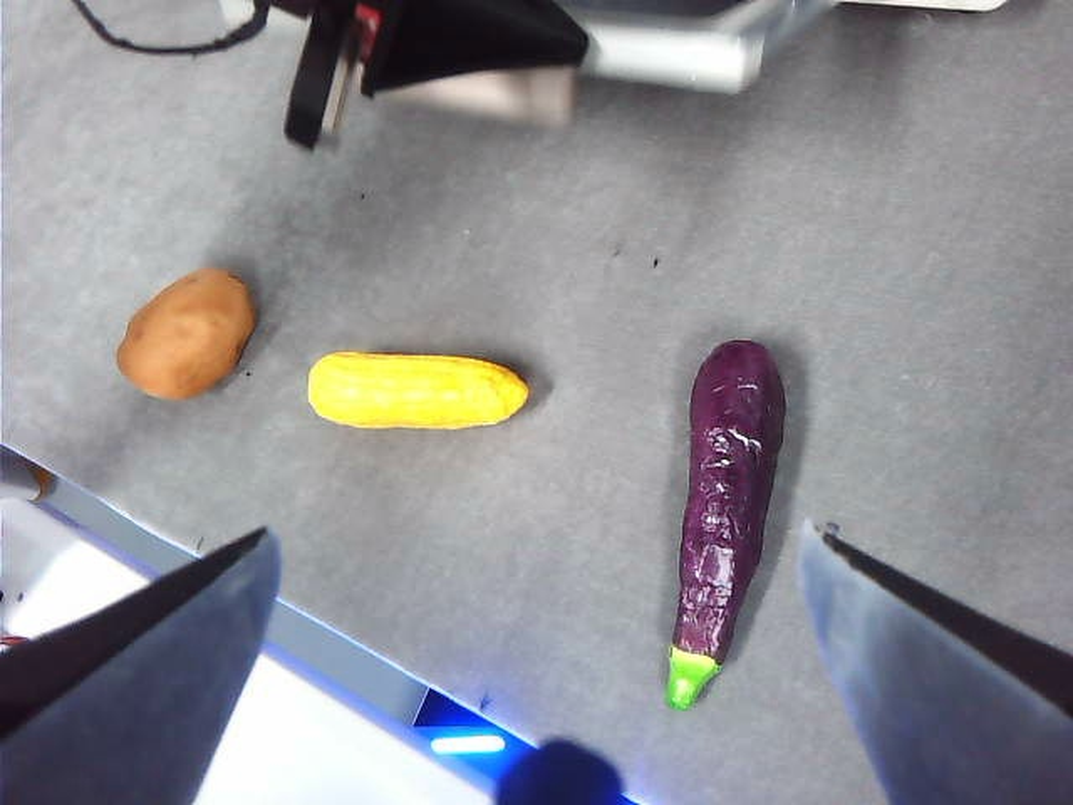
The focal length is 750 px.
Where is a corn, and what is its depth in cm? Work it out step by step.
Position in the image: (416, 391)
Opposite edges: (417, 427), (420, 354)
Span in the image = √((420 - 417)² + (427 - 354)²) = 73 px
Physical span ≈ 4.0 cm
Depth = focal length · physical span / span in the image = 750 · 4.0 / 73 = 41.1 cm
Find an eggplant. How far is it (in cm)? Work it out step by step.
Position in the image: (730, 505)
Opposite edges: (715, 676), (743, 340)
Span in the image = √((743 - 715)² + (676 - 340)²) = 337 px
Physical span ≈ 15.2 cm
Depth = focal length · physical span / span in the image = 750 · 15.2 / 337 = 33.8 cm
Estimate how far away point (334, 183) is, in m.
0.52
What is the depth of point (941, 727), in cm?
9.2
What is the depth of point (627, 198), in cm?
43.2
